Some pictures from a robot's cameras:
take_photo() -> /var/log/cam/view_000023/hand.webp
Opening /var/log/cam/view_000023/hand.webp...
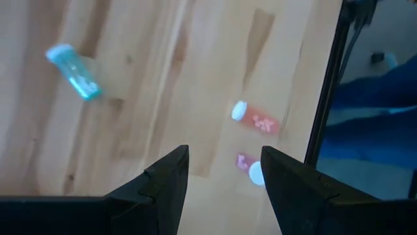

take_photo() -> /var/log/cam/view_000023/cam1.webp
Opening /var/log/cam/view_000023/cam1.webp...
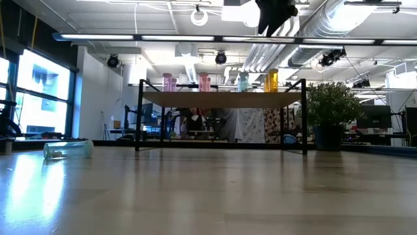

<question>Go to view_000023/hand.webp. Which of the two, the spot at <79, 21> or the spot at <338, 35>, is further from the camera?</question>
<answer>the spot at <338, 35></answer>
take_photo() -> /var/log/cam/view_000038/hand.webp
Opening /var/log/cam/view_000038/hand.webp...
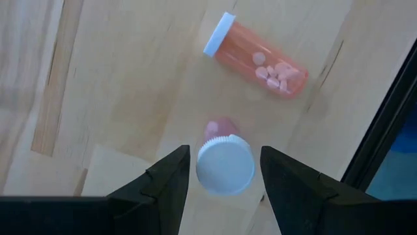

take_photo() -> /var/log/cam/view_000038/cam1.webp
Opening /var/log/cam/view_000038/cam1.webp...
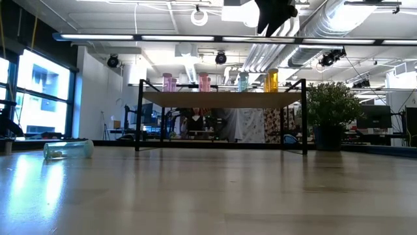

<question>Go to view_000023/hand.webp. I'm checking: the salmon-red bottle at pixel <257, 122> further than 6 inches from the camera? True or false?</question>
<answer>true</answer>
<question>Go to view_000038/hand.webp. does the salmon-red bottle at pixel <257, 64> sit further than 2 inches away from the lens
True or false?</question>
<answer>true</answer>
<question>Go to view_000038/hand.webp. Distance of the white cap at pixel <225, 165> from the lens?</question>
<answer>3.7 inches</answer>
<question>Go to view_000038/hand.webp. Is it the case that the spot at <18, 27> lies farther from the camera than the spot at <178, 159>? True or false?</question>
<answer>true</answer>
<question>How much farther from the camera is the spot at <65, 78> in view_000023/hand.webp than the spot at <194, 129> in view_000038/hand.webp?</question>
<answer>3.7 inches</answer>
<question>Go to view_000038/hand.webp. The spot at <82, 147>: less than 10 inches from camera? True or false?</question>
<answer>true</answer>
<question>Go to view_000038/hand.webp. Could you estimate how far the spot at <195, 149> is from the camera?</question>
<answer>6.5 inches</answer>
